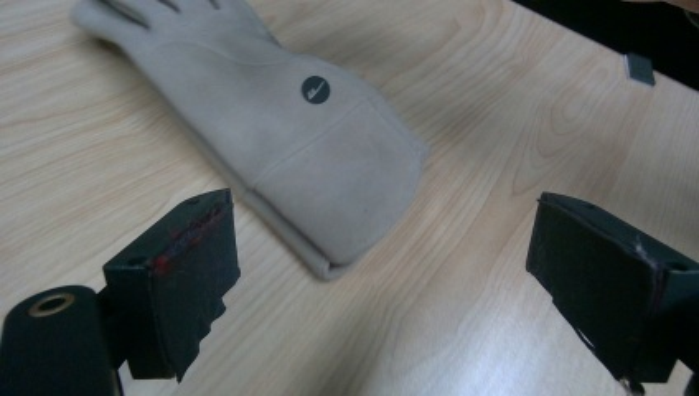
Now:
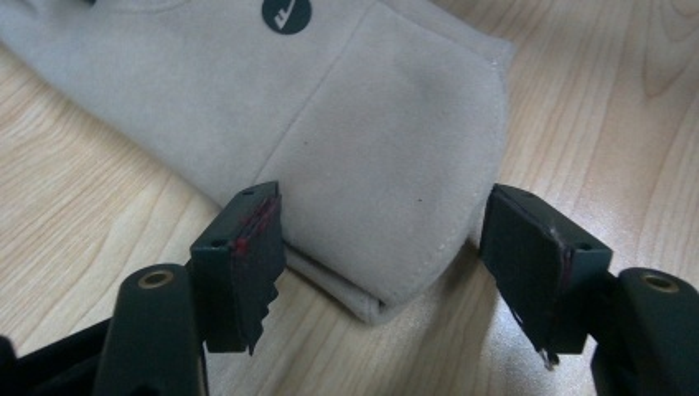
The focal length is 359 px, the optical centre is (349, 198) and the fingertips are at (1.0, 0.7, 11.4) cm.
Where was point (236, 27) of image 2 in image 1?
[285, 90]
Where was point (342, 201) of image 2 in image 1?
[321, 197]
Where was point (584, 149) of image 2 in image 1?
[471, 214]
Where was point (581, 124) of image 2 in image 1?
[472, 200]
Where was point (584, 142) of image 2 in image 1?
[472, 210]
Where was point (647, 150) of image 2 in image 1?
[506, 222]
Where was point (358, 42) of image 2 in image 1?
[350, 118]
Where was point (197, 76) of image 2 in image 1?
[254, 110]
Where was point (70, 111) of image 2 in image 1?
[157, 124]
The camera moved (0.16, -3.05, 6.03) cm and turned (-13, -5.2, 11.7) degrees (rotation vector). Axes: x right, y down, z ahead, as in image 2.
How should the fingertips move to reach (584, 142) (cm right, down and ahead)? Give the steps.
Match in image 1: (472, 210)
Lens distortion: small
With the camera's turn undone = (472, 210) rotated by (13, 5.2, -11.7) degrees = (505, 96)
Disparity in x = 505 - 584 = -79 px
Pixels from centre = 505 - 349 = 156 px
Depth = (focal length · move right - pixels from centre · move ahead) / disparity = (359 · 0.16 - 156 · 6.03) / (-79) = (57.44 - 940.68) / (-79) = -883.24 / (-79) = 11.2 cm
Right of the camera = (x - centre x) · depth / focal length = (584 - 349) · 11.2 / 359 = 7.3 cm
Down from the camera = (y - centre y) · depth / focal length = (142 - 198) · 11.2 / 359 = -1.7 cm
Offset = (right, down, depth) - fingertips = (7.3, -1.7, 11.2) - (1.0, 0.7, 11.4) = (6.3, -2.4, -0.2) cm
If I closed now, would that point be between the fingertips? no
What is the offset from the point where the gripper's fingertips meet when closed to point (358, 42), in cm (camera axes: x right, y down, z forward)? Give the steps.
Match in image 1: (350, 118)
Lens distortion: small, but the parallax is too slight for a reliable depth
Depth ≈ 10.6 cm
Right of the camera = (x - centre x) · depth / focal length = (358 - 349) · 10.6 / 359 = 0.3 cm
Down from the camera = (y - centre y) · depth / focal length = (42 - 198) · 10.6 / 359 = -4.6 cm
Offset = (right, down, depth) - fingertips = (0.3, -4.6, 10.6) - (1.0, 0.7, 11.4) = (-0.7, -5.3, -0.8) cm
If I closed now, would that point be between the fingertips? no
